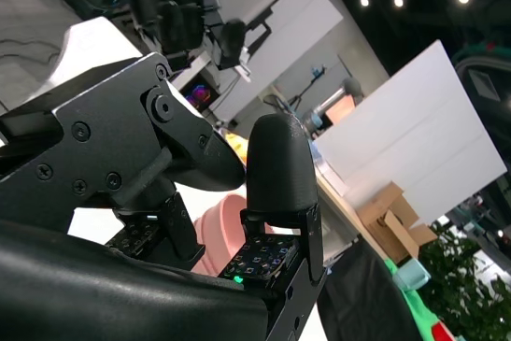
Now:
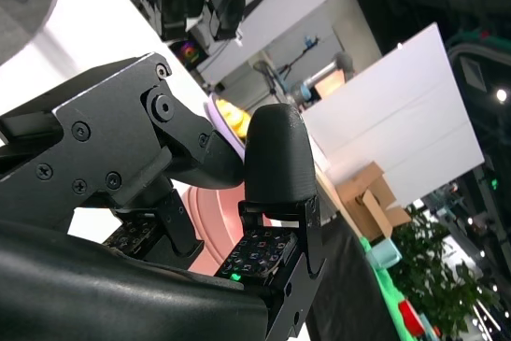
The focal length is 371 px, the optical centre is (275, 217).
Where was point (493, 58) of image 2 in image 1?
[503, 68]
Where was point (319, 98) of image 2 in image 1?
[330, 124]
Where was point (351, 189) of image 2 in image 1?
[372, 211]
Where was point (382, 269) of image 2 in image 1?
[411, 290]
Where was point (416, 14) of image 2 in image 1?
[419, 34]
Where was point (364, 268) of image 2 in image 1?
[392, 291]
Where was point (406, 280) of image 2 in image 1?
[440, 301]
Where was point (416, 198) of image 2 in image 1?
[440, 215]
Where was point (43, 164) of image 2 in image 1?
on the gripper
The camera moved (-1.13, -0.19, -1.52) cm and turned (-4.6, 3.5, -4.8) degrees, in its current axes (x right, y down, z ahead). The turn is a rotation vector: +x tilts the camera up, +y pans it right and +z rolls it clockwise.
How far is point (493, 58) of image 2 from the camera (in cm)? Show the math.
Match in image 1: (503, 68)
Lens distortion: small
Without the rotation = (503, 68) rotated by (4.6, -3.5, 4.8) degrees = (493, 57)
Parallax in y = 57 - 58 = -1 px, too small to triangulate
Depth: about 325.6 cm
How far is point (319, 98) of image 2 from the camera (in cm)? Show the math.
Match in image 1: (330, 124)
Lens distortion: small
Without the rotation = (330, 124) rotated by (4.6, -3.5, 4.8) degrees = (317, 97)
Parallax in x = 317 - 319 = -2 px, too small to triangulate
Depth: about 250.3 cm
